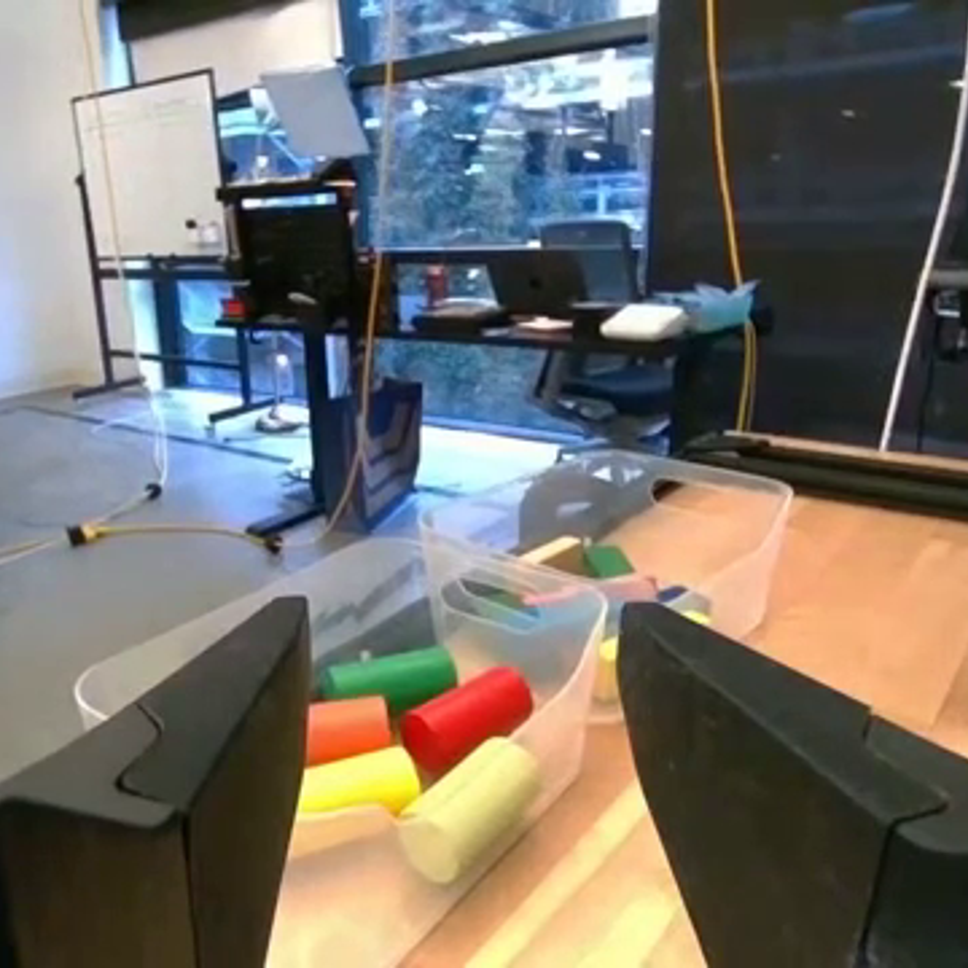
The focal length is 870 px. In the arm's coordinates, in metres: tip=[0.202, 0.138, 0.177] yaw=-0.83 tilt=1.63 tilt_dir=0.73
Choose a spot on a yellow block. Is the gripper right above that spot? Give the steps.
Yellow block: at (461, 818)
Where the gripper would land: below the picture
Gap right in the picture ≈ 0.017 m
Gap up in the picture ≈ 0.176 m
Picture right, in the arm's axes = (cos(yaw), sin(yaw)) = (cos(-0.83), sin(-0.83)) = (0.675, -0.738)
Picture up, in the arm's axes = (-sin(yaw), cos(yaw)) = (0.738, 0.675)
Move = gap right × picture right + gap up × picture up = 0.017 × (0.675, -0.738) + 0.176 × (0.738, 0.675) = (0.141, 0.106) m
New position = tip + move = (0.202, 0.138) + (0.141, 0.106) = (0.343, 0.244) m
Distance to move = √(0.141² + 0.106²) = 0.176 m
Lined up (within 0.02 m)? 0.176 ≥ 0.02, so no
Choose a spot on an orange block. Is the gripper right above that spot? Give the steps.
Orange block: at (348, 730)
Where the gripper would land: below the picture
Gap right in the picture ≈ -0.026 m
Gap up in the picture ≈ 0.232 m
Picture right, in the arm's axes = (cos(yaw), sin(yaw)) = (cos(-0.83), sin(-0.83)) = (0.675, -0.738)
Picture up, in the arm's axes = (-sin(yaw), cos(yaw)) = (0.738, 0.675)
Move = gap right × picture right + gap up × picture up = -0.026 × (0.675, -0.738) + 0.232 × (0.738, 0.675) = (0.154, 0.176) m
New position = tip + move = (0.202, 0.138) + (0.154, 0.176) = (0.356, 0.314) m
Distance to move = √(0.154² + 0.176²) = 0.234 m
Lined up (within 0.02 m)? 0.234 ≥ 0.02, so no
